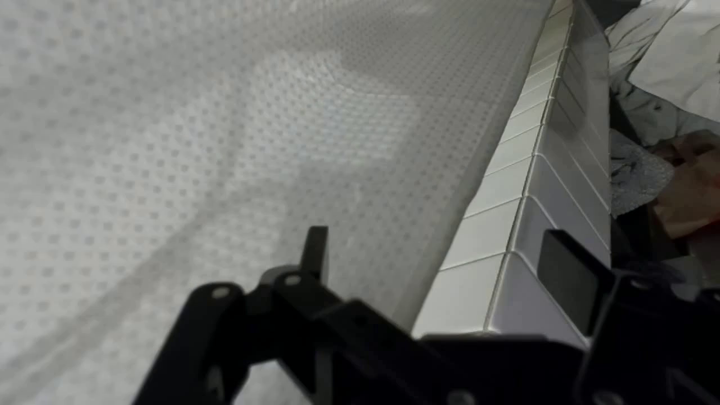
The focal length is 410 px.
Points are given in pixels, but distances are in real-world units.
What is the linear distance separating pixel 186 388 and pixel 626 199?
0.843 metres

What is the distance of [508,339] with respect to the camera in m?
0.097

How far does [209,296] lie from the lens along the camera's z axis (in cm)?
10.5

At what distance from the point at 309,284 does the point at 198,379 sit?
0.040 m

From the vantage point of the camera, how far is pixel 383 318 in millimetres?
93

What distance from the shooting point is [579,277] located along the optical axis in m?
0.135

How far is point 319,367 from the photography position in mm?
98

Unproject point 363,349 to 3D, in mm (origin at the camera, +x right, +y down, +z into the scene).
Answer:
(0, 29, 83)

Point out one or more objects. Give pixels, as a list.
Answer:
- dotted curtain (252,124)

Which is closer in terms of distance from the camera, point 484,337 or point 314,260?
point 484,337

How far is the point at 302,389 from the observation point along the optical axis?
108mm

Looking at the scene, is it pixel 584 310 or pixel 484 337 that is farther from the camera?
pixel 584 310

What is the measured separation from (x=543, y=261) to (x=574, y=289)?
0.94 inches

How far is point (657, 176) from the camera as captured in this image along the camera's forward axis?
73.9 cm

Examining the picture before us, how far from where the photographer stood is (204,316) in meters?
0.098

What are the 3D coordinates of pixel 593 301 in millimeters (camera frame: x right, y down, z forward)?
(72, 31, 129)

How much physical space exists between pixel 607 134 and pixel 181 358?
597 mm
